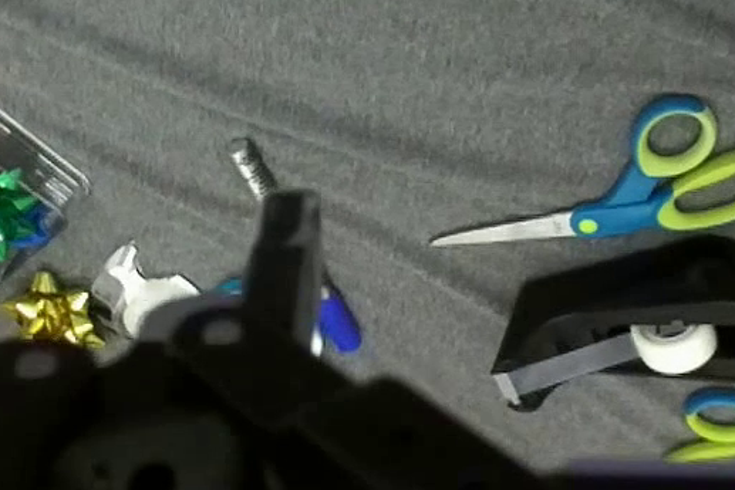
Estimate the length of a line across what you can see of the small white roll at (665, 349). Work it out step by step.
True size ~ 4.2 cm
Edges: (636, 349), (715, 349)
Size in pixels = 715 - 636 = 79 px
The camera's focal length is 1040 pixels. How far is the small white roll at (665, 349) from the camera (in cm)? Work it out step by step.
Distance = focal length * true size / size in pixels = 1040 * 4.2 / 79 = 55.3 cm
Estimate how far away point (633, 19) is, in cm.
51.9
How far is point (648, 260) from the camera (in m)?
0.590
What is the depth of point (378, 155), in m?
0.593
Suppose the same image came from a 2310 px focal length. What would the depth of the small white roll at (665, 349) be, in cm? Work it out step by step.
Distance = focal length * true size / size in pixels = 2310 * 4.2 / 79 = 122.8 cm
